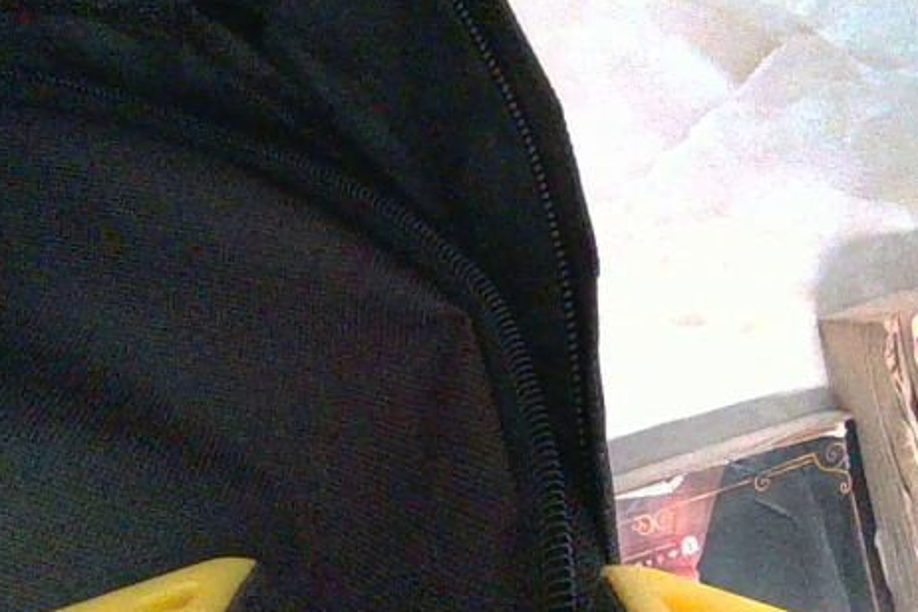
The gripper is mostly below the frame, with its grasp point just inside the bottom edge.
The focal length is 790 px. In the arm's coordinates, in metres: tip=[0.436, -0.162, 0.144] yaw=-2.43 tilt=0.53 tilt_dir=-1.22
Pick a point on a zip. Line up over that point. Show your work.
Zip: pixel (553, 513)
Spot straight below the gripper: (347, 473)
Offset right in the picture ~ 0.021 m
Offset up in the picture ~ 0.007 m (measured in the arm's xy plane; from this camera angle, the point appears below the landing spot)
Picture right, in the arm's axes = (cos(yaw), sin(yaw)) = (cos(-2.43), sin(-2.43)) = (-0.757, -0.653)
Picture up, in the arm's axes = (-sin(yaw), cos(yaw)) = (0.653, -0.757)
Move = offset right * picture right + offset up * picture up = 0.021 * (-0.757, -0.653) + 0.007 * (0.653, -0.757) = (-0.011, -0.019) m
New position = tip + move = (0.436, -0.162) + (-0.011, -0.019) = (0.425, -0.181) m
Length of the move = sqrt((-0.011)**2 + (-0.019)**2) = 0.022 m
Lined up to begin with (within 0.02 m)? 0.022 >= 0.02, so no
